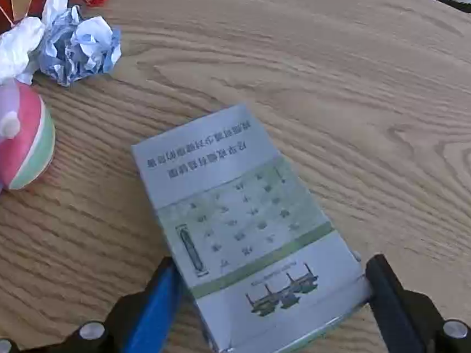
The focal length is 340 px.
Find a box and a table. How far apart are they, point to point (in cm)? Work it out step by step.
Box: at (243, 238), depth ~ 10.7 cm
Table: at (384, 94), depth ~ 19.0 cm
Offset in the image plane ~ 10.2 cm
Depth offset = 19.0 - 10.7 = 8.3 cm
Straight-line distance = sqrt(offset in the image plane**2 + depth offset**2) = sqrt(10.2**2 + 8.3**2) = 13.2 cm
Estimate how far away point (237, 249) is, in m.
0.104
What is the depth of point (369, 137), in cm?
17.2
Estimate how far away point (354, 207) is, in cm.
15.0
